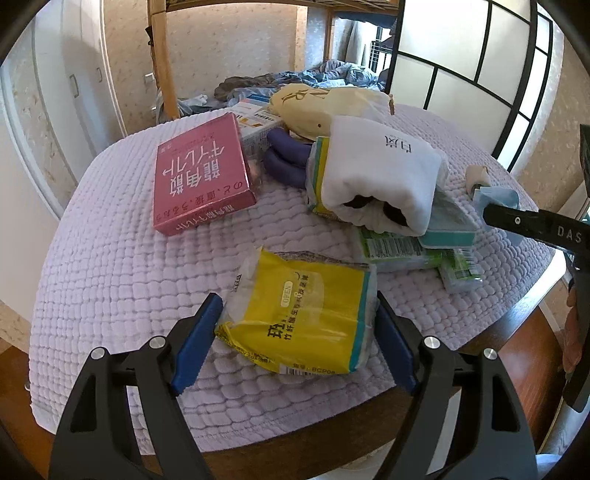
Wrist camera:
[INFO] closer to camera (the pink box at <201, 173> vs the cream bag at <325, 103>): The pink box
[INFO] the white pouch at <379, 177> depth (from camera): 0.10 m
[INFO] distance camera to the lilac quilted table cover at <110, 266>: 0.13 m
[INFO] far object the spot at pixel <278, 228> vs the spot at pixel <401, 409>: The spot at pixel <278, 228>
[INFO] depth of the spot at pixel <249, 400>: 0.09 m
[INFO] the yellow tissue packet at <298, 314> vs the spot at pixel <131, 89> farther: The spot at pixel <131, 89>
